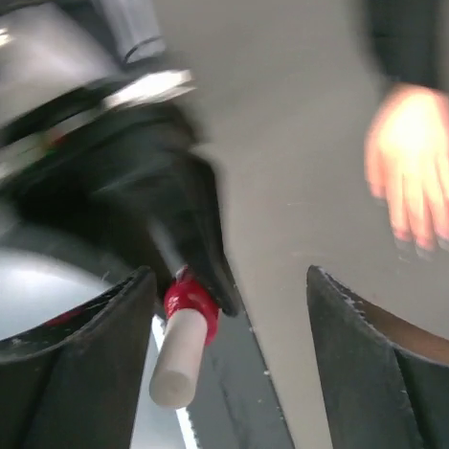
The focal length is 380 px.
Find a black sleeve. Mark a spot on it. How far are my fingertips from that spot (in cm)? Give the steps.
Where the fingertips would meet: at (231, 273), depth ≈ 14.9 cm
Black sleeve: at (401, 18), depth ≈ 41.4 cm
Forward = object depth - fingertip depth = 41.4 - 14.9 = 26.5 cm
Right of the fingertips ≈ 18.3 cm
Down from the fingertips ≈ -24.7 cm
Total distance = √(forward² + right² + down²) = √(26.5² + 18.3² + (-24.7)²) = 40.6 cm
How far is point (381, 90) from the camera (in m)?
0.455
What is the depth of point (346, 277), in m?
0.434
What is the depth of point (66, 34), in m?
0.123
